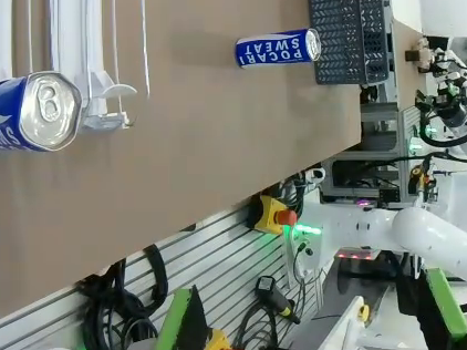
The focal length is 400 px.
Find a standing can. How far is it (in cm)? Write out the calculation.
Pixel: (277, 47)
Endpoints: (234, 52), (320, 44)
Size in the image = sqrt((320 - 234)^2 + (52 - 44)^2) = 86 px
Actual size: about 14.1 cm
Distance from the camera = focal length * actual size / size in the image = 400 * 14.1 / 86 = 65.6 cm
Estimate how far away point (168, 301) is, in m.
0.691
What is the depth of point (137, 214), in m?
0.465
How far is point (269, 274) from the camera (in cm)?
101.6
